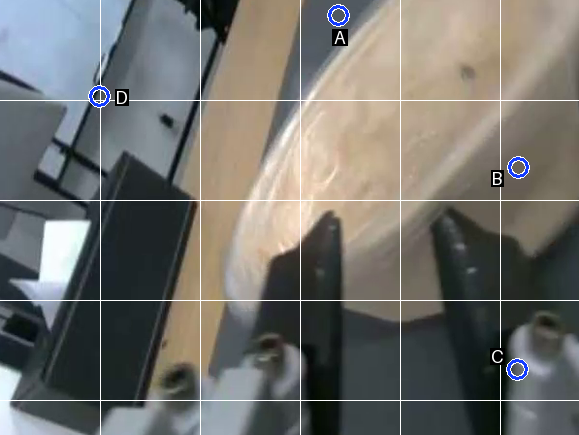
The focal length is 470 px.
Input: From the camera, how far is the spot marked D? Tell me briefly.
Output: Its depth is about 268.9 centimeters.
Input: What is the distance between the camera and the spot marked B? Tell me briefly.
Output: About 14.2 centimeters from the camera.
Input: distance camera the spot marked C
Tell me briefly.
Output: Looks like 8.6 centimeters.
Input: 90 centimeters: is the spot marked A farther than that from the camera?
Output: No.
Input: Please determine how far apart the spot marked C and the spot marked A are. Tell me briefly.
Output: 38.3 centimeters or so.
